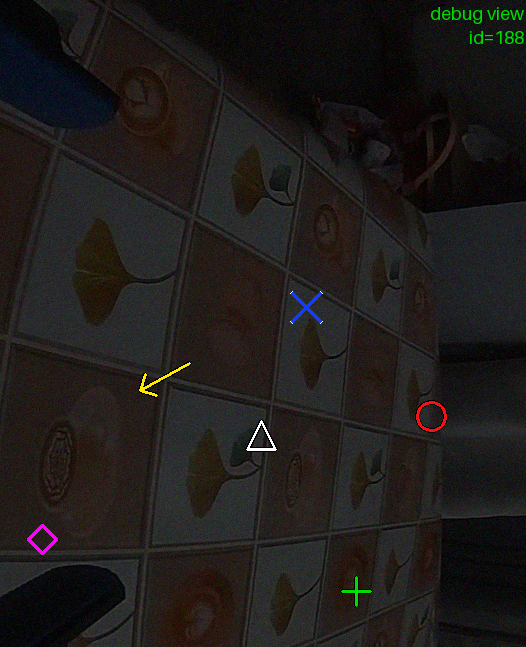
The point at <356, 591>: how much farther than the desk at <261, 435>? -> Around 3.9 in.
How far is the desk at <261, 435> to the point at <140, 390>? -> Around 4.4 in.
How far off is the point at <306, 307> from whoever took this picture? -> Around 16.6 in.
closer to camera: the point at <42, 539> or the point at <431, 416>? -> The point at <42, 539>.
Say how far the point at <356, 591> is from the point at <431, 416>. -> Around 9.2 in.
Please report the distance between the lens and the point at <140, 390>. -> Around 11.4 in.
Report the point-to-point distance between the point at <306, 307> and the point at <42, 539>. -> Around 10.3 in.
